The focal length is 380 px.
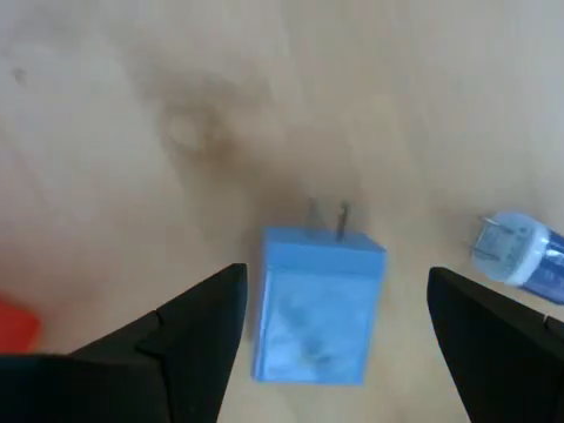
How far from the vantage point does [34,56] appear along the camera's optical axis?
0.455 feet

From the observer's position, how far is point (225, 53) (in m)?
0.15

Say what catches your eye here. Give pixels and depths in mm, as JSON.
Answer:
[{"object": "blue plug block", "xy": [316, 307], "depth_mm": 134}, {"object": "small plug", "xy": [532, 254], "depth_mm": 146}]

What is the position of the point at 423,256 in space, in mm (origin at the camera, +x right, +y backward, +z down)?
(65, -172, 21)

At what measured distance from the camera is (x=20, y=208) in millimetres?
147

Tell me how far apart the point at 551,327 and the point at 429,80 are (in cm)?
12.0

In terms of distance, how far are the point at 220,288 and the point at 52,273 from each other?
10.0 cm

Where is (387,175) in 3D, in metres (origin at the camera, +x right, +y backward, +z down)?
(0.046, -0.163, -0.015)

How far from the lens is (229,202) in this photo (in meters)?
0.16

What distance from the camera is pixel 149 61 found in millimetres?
144

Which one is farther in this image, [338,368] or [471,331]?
[338,368]

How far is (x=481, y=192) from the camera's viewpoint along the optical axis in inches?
6.68

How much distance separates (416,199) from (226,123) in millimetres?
88

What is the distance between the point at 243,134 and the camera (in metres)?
0.15

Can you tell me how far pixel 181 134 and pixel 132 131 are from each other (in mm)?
18

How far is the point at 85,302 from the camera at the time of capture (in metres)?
0.16

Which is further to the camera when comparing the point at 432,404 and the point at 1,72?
the point at 432,404

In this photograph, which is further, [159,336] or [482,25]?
[482,25]
